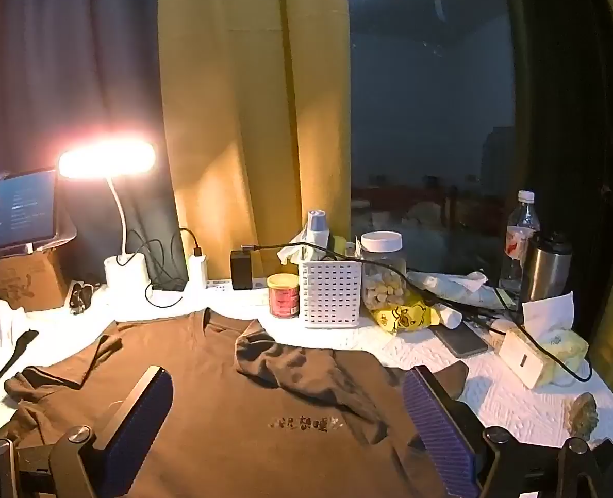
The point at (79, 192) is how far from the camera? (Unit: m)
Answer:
0.523 m
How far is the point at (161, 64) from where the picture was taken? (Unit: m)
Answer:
0.449 m
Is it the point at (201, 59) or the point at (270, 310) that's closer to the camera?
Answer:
the point at (201, 59)
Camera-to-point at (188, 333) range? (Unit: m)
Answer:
0.464 m
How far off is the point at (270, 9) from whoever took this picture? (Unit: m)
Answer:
0.446 m
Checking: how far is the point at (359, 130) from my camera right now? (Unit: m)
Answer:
0.685 m
